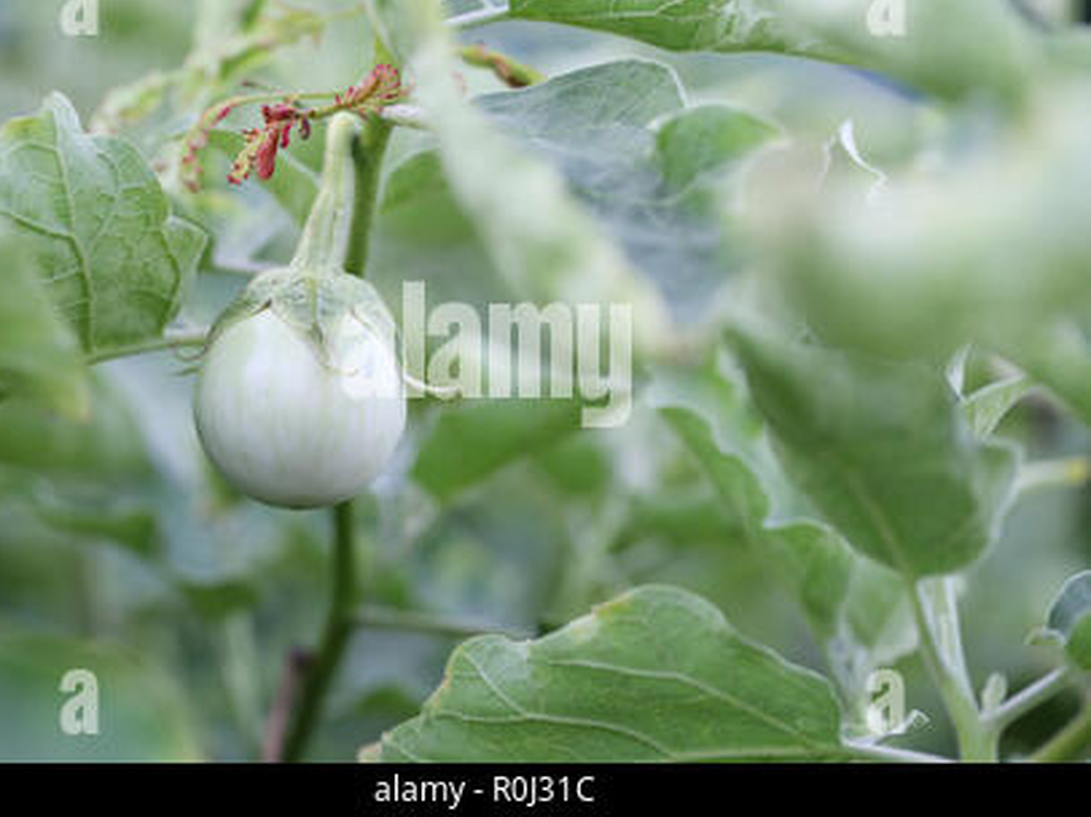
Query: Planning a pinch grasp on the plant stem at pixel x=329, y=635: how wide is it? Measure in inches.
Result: 0.2 in
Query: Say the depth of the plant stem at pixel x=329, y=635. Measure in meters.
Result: 0.567 m
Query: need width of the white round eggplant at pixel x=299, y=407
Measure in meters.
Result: 0.042 m
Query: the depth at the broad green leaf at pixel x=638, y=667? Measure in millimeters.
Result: 455 mm
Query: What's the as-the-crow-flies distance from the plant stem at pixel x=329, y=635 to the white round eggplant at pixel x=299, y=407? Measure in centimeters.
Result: 13.9 cm
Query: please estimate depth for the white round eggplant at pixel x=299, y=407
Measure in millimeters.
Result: 442 mm
